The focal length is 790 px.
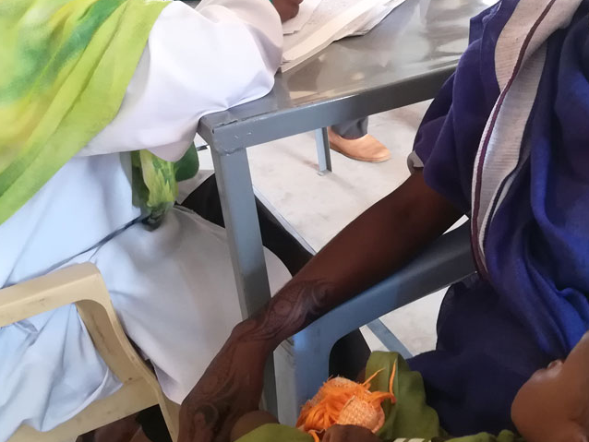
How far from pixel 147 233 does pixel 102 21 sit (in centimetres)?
38

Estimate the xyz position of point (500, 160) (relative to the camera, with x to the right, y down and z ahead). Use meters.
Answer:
(0.23, -0.07, 0.85)

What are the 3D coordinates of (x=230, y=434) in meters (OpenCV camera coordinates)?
(-0.07, 0.24, 0.92)

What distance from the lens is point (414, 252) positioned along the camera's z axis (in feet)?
3.26

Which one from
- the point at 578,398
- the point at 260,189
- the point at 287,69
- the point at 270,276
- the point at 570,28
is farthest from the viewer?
the point at 260,189

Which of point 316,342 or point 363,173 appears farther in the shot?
point 363,173

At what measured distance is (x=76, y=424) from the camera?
114cm

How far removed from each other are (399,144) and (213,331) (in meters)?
1.84

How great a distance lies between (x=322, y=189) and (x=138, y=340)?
1557 millimetres

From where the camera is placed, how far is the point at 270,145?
303cm

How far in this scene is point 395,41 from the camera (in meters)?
1.08

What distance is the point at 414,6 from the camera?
1210mm

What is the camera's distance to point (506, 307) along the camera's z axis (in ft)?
2.92

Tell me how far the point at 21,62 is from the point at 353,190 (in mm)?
1715

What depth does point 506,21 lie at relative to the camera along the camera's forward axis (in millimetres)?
868

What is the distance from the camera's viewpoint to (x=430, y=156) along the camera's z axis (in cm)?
96

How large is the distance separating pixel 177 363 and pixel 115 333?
9 centimetres

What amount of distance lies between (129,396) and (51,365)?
135mm

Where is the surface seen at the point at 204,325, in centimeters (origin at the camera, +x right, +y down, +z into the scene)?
(-12, 14, 112)

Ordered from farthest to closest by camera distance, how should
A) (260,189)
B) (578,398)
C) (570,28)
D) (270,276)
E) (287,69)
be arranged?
1. (260,189)
2. (270,276)
3. (287,69)
4. (570,28)
5. (578,398)

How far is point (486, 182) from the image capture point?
0.86 meters

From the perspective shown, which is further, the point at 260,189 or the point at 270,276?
the point at 260,189

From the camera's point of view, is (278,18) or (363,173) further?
(363,173)
